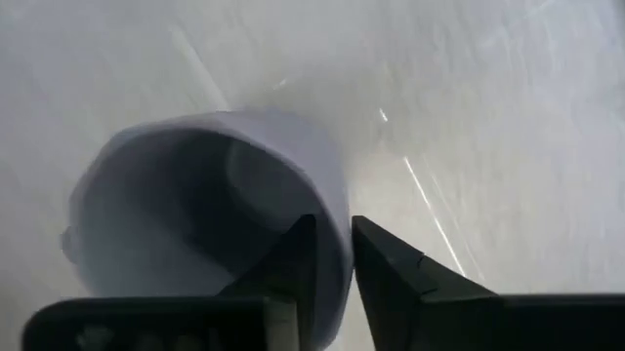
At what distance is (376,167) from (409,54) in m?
0.066

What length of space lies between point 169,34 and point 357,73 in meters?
0.108

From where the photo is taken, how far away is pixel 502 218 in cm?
20.0

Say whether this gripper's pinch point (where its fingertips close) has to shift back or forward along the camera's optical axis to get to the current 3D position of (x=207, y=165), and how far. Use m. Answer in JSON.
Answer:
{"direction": "forward", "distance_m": 0.049}

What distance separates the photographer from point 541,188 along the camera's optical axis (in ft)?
0.632

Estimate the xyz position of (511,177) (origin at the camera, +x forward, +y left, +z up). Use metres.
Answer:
(0.192, -0.121, -0.001)

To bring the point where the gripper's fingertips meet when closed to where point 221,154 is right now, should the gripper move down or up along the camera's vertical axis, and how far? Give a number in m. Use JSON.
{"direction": "up", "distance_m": 0.030}

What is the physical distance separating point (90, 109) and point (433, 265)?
0.693 ft

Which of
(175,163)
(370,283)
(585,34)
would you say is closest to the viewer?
(370,283)

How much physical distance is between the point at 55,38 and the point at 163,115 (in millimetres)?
72

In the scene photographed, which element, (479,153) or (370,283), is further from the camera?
(479,153)

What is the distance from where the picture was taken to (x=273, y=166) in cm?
17.7

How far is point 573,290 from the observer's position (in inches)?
8.37

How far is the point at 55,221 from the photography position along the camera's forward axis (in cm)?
21.7

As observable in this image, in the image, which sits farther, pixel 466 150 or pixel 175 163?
pixel 466 150

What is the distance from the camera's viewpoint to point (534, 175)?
0.190 metres

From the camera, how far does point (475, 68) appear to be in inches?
6.85

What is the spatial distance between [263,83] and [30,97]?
5.64 inches

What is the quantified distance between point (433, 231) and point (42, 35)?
0.261 meters

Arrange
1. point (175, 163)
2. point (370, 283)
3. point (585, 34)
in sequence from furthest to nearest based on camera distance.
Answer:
point (585, 34)
point (175, 163)
point (370, 283)

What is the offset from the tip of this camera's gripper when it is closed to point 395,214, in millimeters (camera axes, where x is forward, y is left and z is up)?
(94, -42, -7)

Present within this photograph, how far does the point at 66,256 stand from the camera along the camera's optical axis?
22.5 centimetres

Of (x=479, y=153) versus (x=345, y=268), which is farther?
(x=479, y=153)

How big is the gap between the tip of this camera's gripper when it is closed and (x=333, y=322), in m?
0.030

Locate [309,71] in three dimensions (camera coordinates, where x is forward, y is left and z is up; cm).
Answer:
(17.9, 0.2, 5.9)

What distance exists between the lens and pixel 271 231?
18.6 cm

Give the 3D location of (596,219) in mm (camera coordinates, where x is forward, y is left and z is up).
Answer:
(197, -178, -28)
